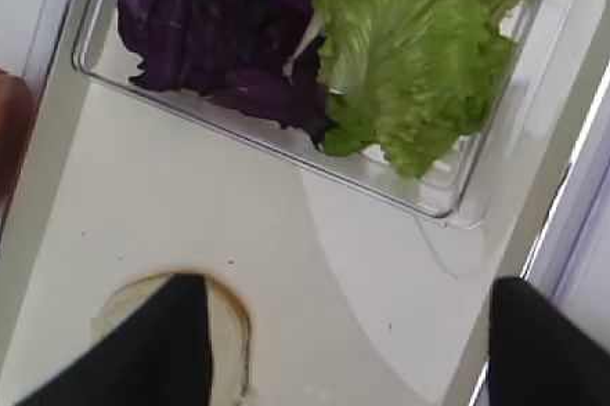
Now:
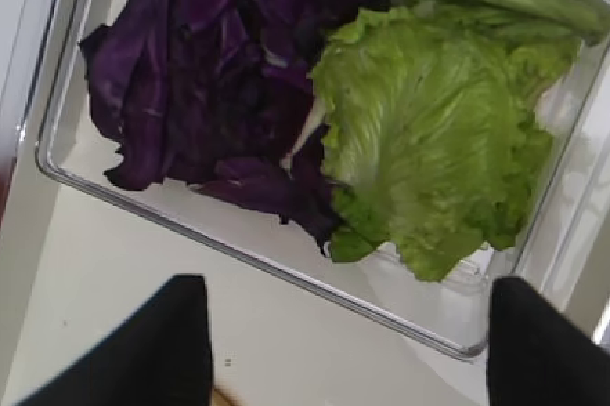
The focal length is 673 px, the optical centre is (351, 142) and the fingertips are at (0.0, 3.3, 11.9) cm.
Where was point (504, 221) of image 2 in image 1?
[471, 111]
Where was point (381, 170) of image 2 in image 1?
[368, 75]
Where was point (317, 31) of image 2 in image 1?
out of view
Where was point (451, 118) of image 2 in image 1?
[428, 23]
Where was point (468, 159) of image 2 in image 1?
[442, 61]
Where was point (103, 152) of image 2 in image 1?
[126, 64]
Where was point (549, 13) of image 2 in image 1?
out of view
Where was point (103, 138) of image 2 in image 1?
[127, 52]
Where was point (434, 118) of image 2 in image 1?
[414, 24]
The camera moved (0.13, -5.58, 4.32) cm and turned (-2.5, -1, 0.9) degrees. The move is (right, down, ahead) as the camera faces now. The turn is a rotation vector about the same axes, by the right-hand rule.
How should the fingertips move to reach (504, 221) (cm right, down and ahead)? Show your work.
Same point in image 1: (471, 111)
Lens distortion: small
With the camera's turn undone = (471, 111) rotated by (2.5, 1, -0.9) degrees = (483, 79)
Disparity in y = 79 - 221 = -142 px
Pixels from centre = 79 - 142 = -63 px
Depth = (focal length * move down - pixels from centre * move ahead) / disparity = (673 * (-5.58) - (-63) * 4.32) / (-142) = (-3755.34 - (-272.16)) / (-142) = -3483.18 / (-142) = 24.5 cm
Right of the camera = (x - centre x) * depth / focal length = (504 - 351) * 24.5 / 673 = 5.6 cm
Down from the camera = (y - centre y) * depth / focal length = (221 - 142) * 24.5 / 673 = 2.9 cm
Offset = (right, down, depth) - fingertips = (5.6, 2.9, 24.5) - (0.0, 3.3, 11.9) = (5.6, -0.4, 12.6) cm
Between the fingers? no
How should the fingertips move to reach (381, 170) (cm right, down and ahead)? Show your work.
Same point in image 1: (368, 75)
Lens distortion: small
With the camera's turn undone = (368, 75) rotated by (2.5, 1, -0.9) degrees = (379, 45)
Disparity in y = 45 - 170 = -125 px
Pixels from centre = 45 - 142 = -97 px
Depth = (focal length * move down - pixels from centre * move ahead) / disparity = (673 * (-5.58) - (-97) * 4.32) / (-125) = (-3755.34 - (-419.04)) / (-125) = -3336.3 / (-125) = 26.7 cm
Right of the camera = (x - centre x) * depth / focal length = (381 - 351) * 26.7 / 673 = 1.2 cm
Down from the camera = (y - centre y) * depth / focal length = (170 - 142) * 26.7 / 673 = 1.1 cm
Offset = (right, down, depth) - fingertips = (1.2, 1.1, 26.7) - (0.0, 3.3, 11.9) = (1.2, -2.2, 14.8) cm
Between the fingers? no
